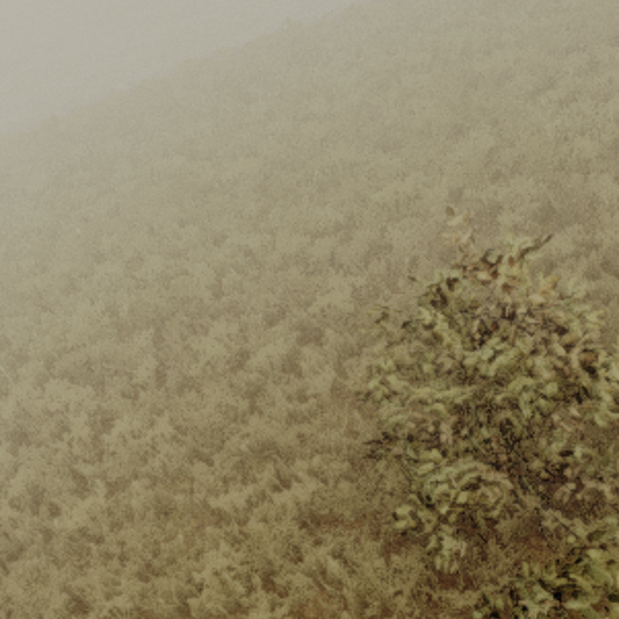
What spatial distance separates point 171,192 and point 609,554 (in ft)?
34.4

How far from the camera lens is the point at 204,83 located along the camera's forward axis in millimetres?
17572

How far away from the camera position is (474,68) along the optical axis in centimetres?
1317

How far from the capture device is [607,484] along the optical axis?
5.53m

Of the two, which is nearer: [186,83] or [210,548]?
[210,548]

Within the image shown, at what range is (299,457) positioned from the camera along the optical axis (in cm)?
691

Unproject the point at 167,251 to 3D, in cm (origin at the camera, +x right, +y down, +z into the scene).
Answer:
(-248, -95, 1128)

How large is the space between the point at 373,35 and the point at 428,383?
13.9 metres

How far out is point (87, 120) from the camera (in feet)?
56.5

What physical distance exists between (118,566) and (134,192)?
9.18 metres

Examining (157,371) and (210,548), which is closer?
(210,548)

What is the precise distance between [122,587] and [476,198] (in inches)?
287

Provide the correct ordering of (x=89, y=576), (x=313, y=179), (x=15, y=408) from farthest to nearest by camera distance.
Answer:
(x=313, y=179) → (x=15, y=408) → (x=89, y=576)

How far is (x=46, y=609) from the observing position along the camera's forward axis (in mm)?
5832

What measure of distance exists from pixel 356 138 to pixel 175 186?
3.45 m

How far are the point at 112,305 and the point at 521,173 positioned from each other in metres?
6.56

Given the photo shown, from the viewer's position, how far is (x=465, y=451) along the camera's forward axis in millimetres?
5357

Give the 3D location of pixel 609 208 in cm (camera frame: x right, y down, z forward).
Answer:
(355, -113, 906)

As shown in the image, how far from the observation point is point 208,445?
7.45 meters

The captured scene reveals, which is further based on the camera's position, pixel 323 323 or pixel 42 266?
pixel 42 266

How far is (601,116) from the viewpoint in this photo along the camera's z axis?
10.7m

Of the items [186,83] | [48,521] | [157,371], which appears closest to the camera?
[48,521]

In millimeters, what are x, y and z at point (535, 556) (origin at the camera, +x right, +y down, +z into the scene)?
(1899, 2146, 5809)
